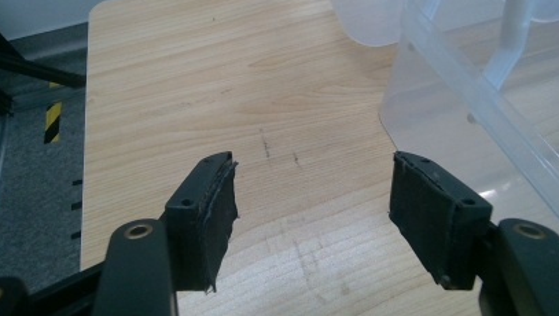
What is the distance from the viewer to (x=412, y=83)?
0.642 ft

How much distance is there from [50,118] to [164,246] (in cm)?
129.1

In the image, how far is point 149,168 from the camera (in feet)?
0.805

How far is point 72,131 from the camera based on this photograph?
103.0 centimetres

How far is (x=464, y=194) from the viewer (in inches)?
2.88

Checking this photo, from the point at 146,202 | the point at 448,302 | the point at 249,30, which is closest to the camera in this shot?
the point at 448,302

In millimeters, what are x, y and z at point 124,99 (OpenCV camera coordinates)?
(-149, -56, 286)

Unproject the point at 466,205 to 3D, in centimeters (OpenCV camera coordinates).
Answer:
(4.4, 1.1, 6.9)

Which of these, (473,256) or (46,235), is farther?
(46,235)

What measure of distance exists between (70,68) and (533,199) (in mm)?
1475

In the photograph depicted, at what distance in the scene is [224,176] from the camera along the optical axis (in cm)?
9.1

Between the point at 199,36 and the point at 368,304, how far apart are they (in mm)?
302

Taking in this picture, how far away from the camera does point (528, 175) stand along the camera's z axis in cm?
12.0

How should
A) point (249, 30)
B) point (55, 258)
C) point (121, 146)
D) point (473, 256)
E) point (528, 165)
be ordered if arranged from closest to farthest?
point (473, 256), point (528, 165), point (121, 146), point (249, 30), point (55, 258)

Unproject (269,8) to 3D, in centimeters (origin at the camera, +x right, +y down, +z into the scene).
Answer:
(-1.1, -17.4, 34.5)

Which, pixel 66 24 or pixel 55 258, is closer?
pixel 55 258

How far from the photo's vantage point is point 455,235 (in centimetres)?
7.1

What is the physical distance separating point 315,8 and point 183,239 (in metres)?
0.335

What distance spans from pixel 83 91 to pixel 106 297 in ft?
4.318

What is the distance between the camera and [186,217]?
0.071 metres

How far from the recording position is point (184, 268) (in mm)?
74

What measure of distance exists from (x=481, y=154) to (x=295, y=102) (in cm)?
15.4

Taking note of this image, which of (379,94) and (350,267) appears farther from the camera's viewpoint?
(379,94)
